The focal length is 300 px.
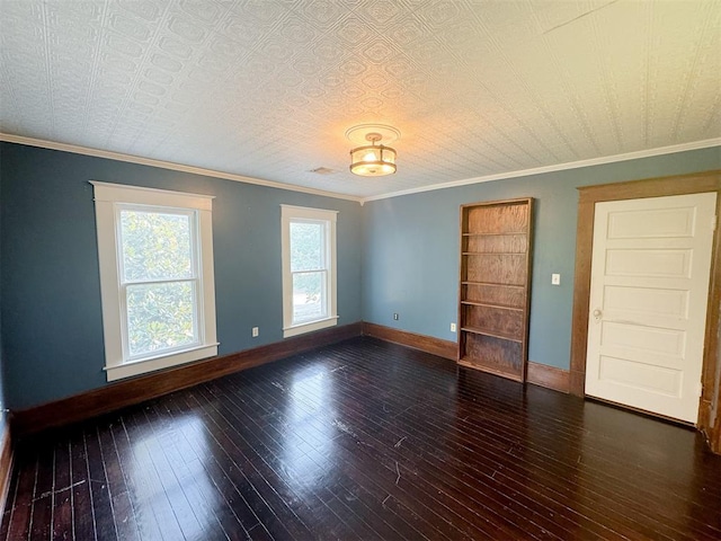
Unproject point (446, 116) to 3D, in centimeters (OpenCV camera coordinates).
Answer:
(59, -106, 203)

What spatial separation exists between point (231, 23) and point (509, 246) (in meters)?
3.55

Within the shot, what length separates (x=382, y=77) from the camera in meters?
1.56

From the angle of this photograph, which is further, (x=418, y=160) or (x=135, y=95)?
(x=418, y=160)

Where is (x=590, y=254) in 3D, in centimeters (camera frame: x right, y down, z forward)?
(239, -17, 307)

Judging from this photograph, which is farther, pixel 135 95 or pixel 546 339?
pixel 546 339

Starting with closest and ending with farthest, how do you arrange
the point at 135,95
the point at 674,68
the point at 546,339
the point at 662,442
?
the point at 674,68 → the point at 135,95 → the point at 662,442 → the point at 546,339

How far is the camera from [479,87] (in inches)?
65.7

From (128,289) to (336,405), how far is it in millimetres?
2415

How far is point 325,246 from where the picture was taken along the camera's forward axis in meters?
4.95

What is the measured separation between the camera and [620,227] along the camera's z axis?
289 centimetres

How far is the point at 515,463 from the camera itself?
7.07 ft

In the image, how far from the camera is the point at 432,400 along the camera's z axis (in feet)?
10.1

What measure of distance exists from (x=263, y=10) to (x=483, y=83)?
1.17 m

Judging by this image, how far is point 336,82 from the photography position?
161 cm

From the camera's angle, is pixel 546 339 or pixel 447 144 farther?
pixel 546 339

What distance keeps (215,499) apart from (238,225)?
290cm

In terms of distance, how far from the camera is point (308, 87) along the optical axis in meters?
1.66

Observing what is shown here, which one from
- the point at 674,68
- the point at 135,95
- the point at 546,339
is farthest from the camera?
the point at 546,339

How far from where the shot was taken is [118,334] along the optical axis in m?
2.94

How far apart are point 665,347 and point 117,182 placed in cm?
540

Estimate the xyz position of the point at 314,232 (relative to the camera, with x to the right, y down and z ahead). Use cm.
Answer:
(-75, -62, 484)

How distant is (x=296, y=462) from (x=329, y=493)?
1.27ft
